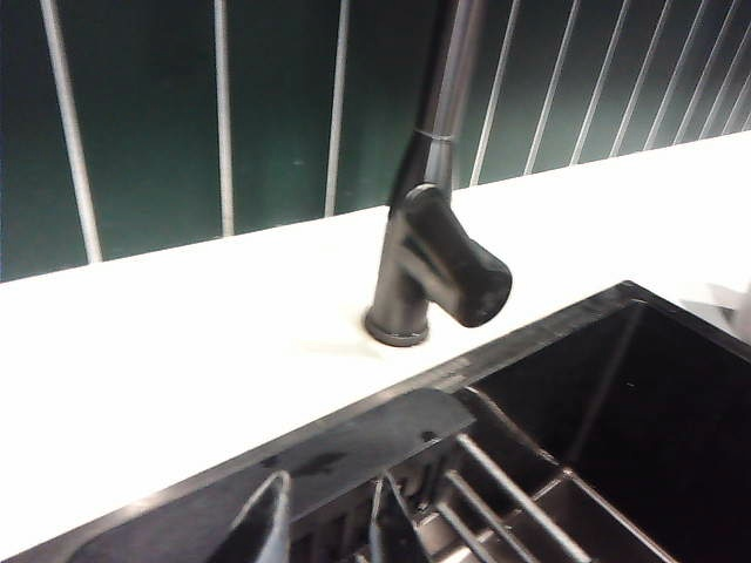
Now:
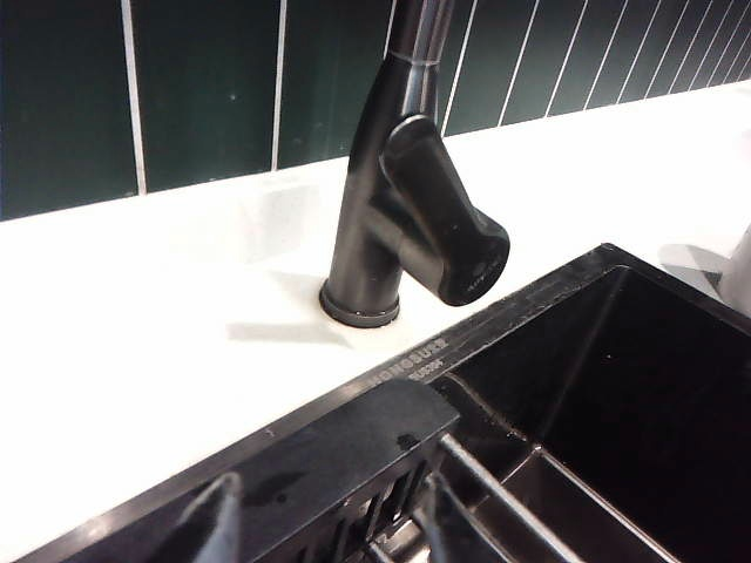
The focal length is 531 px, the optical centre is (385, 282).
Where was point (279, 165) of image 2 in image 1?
[336, 212]
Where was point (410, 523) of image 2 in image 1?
[438, 517]
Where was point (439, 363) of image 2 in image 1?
[462, 377]
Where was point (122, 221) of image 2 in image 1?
[212, 258]
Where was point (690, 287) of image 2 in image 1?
[703, 322]
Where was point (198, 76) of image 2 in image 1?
[273, 148]
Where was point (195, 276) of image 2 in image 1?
[264, 302]
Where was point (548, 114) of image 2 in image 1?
[573, 163]
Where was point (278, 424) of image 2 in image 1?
[327, 418]
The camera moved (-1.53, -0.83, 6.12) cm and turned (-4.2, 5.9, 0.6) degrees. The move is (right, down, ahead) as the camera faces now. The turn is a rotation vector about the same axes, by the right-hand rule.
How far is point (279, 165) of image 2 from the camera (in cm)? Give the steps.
In image 1: (336, 212)
Lens distortion: small
Corrected for the turn = (336, 212) rotated by (4.2, -5.9, -0.6) degrees = (278, 171)
Parallax in y = 171 - 165 = 6 px, too small to triangulate
Estimated depth ~ 31.9 cm
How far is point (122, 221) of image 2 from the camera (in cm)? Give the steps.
In image 1: (212, 258)
Lens distortion: small
Corrected for the turn = (212, 258) rotated by (4.2, -5.9, -0.6) degrees = (147, 219)
Parallax in x = 147 - 122 = 25 px
Pixels from centre = 147 - 385 = -238 px
Depth = (focal length * move right - pixels from centre * move ahead) / parallax = (531 * (-1.53) - (-238) * 6.12) / 25 = (-812.43 - (-1456.56)) / 25 = 644.13 / 25 = 25.8 cm
